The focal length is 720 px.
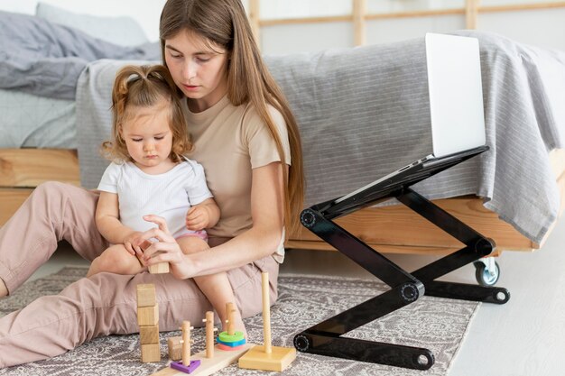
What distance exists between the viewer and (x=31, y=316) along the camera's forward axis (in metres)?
1.36

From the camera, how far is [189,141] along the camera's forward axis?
162cm

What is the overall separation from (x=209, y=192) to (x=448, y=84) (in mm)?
579

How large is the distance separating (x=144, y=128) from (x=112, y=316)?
402mm

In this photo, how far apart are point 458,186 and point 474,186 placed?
0.12 ft

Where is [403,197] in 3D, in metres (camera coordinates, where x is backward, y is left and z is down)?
(-1.69, -0.28, 0.02)

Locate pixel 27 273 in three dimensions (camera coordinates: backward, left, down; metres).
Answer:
(-1.53, 0.54, 0.18)

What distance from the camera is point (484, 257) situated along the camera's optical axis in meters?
1.71

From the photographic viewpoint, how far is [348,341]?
1384mm

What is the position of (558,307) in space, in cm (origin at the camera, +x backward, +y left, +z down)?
(-170, -65, 28)

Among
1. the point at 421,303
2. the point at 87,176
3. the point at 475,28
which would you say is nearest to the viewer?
the point at 421,303

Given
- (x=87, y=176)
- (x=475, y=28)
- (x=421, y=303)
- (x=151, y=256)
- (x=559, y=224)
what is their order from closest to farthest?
(x=151, y=256)
(x=421, y=303)
(x=87, y=176)
(x=559, y=224)
(x=475, y=28)

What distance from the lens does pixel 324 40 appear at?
518cm

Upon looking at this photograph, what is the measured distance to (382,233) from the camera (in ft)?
6.21

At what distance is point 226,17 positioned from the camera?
1501 millimetres

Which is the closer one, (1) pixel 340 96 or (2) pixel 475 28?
(1) pixel 340 96

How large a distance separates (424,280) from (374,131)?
39cm

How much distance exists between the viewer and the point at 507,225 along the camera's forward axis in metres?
1.74

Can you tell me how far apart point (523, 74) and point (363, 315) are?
76 cm

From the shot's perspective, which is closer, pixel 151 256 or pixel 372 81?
pixel 151 256

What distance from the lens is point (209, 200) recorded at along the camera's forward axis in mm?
1616

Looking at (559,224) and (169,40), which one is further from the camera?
(559,224)

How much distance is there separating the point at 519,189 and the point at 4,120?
1.59 m
